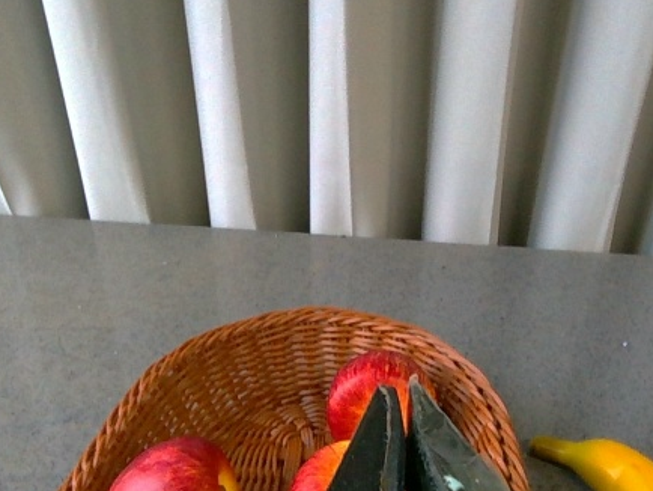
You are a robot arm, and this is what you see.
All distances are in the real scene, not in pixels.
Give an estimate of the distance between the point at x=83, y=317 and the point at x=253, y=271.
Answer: 0.170 m
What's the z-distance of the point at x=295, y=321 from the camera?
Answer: 0.431 m
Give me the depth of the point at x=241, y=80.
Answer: 0.623 m
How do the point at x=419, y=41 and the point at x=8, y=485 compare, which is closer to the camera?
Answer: The point at x=8, y=485
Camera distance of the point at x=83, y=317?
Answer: 0.558 m
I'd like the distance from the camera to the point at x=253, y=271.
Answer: 0.631 m
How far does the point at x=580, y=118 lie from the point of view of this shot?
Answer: 0.610 m
